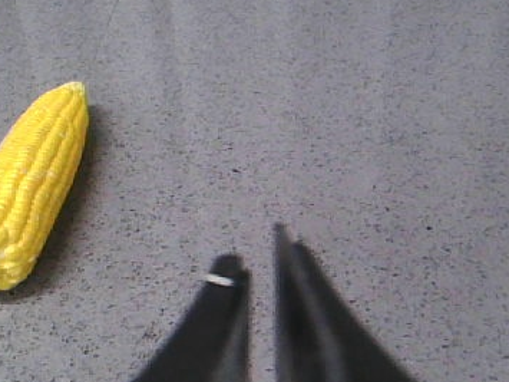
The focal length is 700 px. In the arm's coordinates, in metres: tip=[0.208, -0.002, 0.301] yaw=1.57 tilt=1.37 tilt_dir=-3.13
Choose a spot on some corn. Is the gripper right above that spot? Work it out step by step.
Corn: at (0, 227)
Going straight down, the gripper lands at: (270, 305)
Offset right in the picture ~ -0.140 m
Offset up in the picture ~ 0.187 m
Picture right, in the arm's axes = (cos(yaw), sin(yaw)) = (cos(1.57), sin(1.57)) = (0.001, 1.000)
Picture up, in the arm's axes = (-sin(yaw), cos(yaw)) = (-1.000, 0.001)
Move = offset right * picture right + offset up * picture up = -0.140 * (0.001, 1.000) + 0.187 * (-1.000, 0.001) = (-0.187, -0.140) m
New position = tip + move = (0.208, -0.002) + (-0.187, -0.140) = (0.021, -0.142) m
Length of the move = sqrt((-0.187)**2 + (-0.140)**2) = 0.234 m
Lined up (within 0.02 m)? 0.234 >= 0.02, so no
